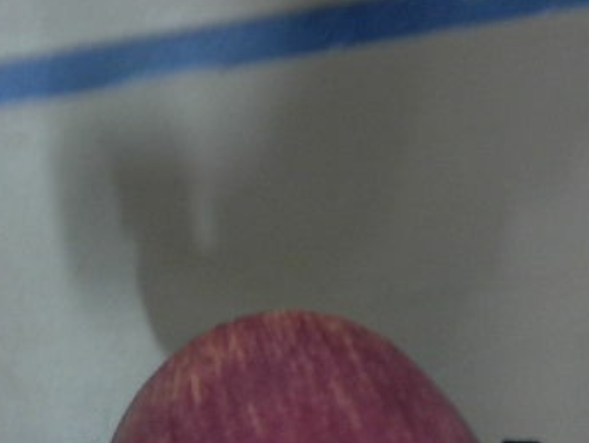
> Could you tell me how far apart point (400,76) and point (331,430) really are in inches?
About 3.1 inches
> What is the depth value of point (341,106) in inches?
About 7.2 inches
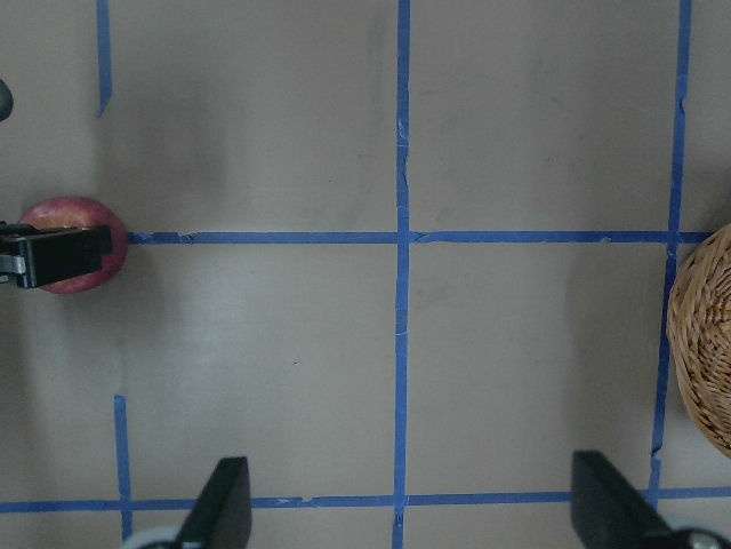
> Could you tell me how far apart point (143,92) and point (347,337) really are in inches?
About 10.4 inches
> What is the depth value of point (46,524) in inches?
About 18.7 inches
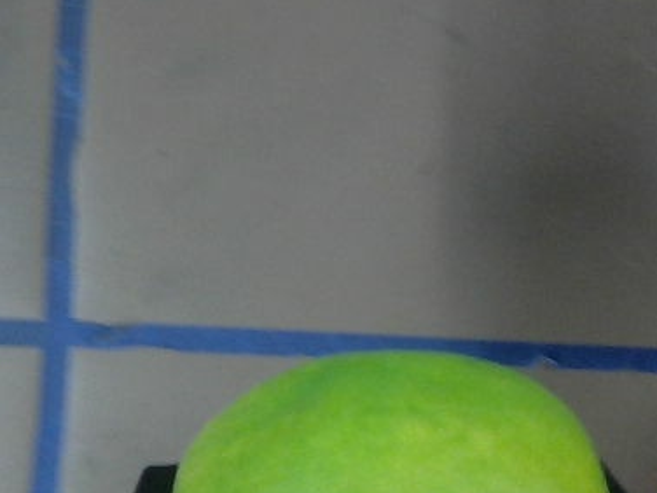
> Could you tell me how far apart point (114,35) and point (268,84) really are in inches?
About 2.1 inches
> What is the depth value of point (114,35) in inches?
About 10.5 inches
